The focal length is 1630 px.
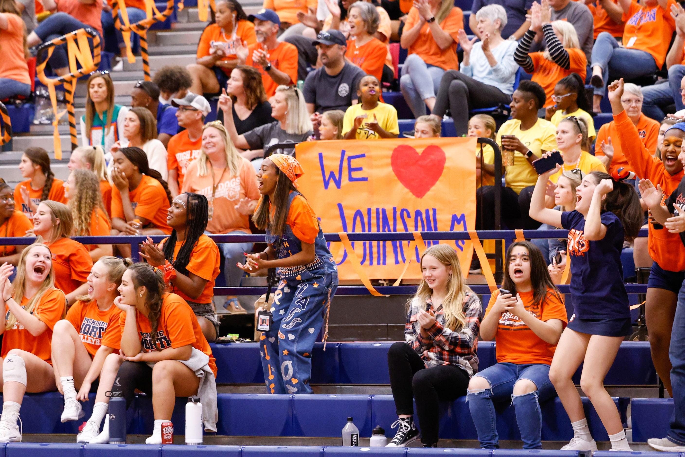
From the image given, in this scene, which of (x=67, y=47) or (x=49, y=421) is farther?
(x=67, y=47)

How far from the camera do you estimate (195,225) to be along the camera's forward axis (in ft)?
36.6

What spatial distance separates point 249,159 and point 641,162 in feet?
22.4

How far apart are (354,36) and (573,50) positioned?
10.8 ft

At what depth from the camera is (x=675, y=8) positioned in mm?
16234

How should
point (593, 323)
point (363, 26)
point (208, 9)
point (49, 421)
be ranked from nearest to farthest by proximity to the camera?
point (593, 323) < point (49, 421) < point (363, 26) < point (208, 9)

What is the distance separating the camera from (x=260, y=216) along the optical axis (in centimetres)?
1094

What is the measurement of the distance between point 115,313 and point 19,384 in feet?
2.71

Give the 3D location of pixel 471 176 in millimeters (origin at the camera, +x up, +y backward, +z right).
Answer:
(419, -13125, 1042)

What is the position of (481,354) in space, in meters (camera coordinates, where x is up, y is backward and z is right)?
(-0.83, -10.69, 0.91)

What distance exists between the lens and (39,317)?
10.9m

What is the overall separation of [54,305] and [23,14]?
12.0m

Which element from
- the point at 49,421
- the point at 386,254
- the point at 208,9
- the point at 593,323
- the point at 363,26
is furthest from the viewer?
the point at 208,9

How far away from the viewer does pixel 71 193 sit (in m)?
13.1

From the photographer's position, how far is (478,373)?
9.48m

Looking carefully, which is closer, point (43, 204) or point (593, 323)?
point (593, 323)

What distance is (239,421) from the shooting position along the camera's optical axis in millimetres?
10281

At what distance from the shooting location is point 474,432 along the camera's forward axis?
9.56 m

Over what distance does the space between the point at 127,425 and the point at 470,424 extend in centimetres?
232

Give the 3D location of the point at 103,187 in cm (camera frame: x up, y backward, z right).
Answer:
(35, -1413, -208)

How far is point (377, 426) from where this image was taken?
972 cm

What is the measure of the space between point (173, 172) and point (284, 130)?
1.19m
